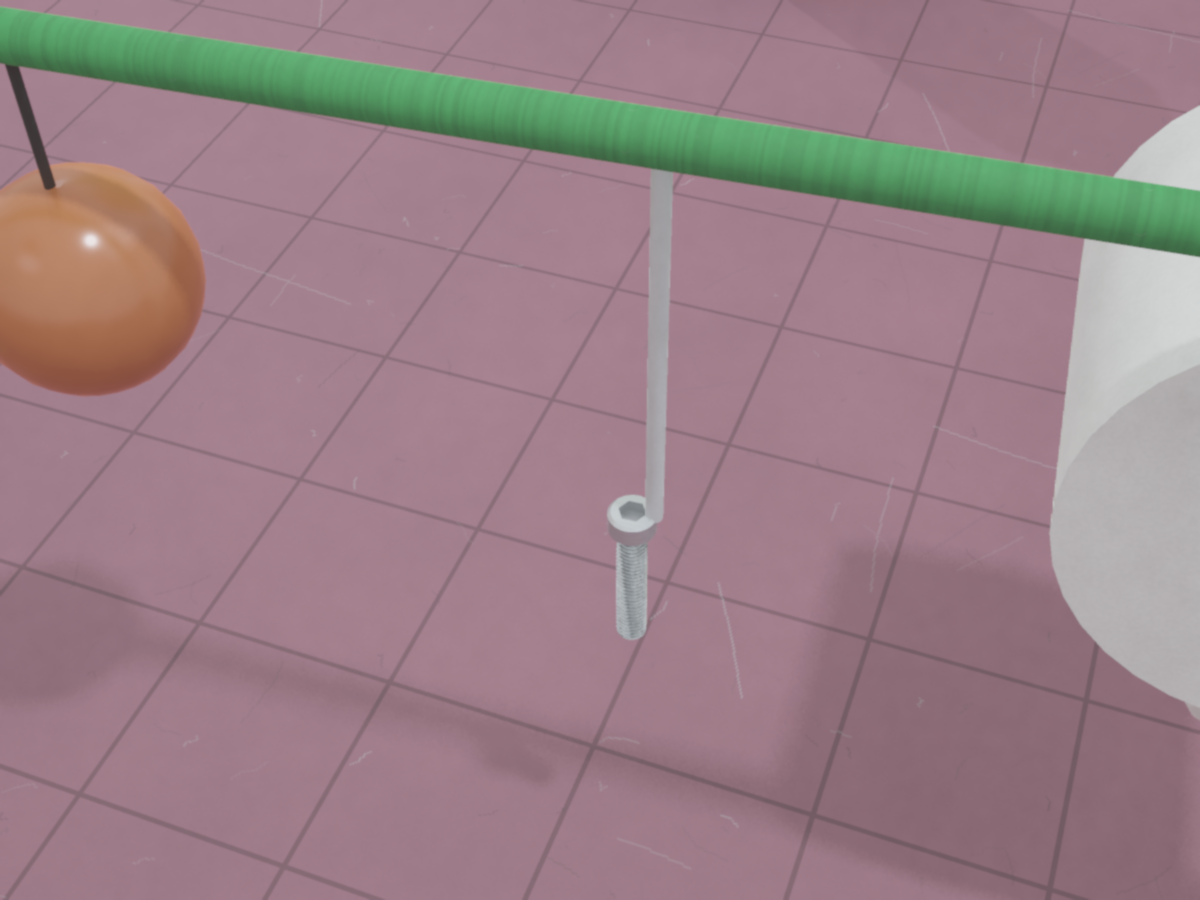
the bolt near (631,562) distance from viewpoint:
295 millimeters
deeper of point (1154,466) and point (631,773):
point (631,773)
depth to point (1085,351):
268 millimeters
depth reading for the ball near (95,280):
269 millimeters
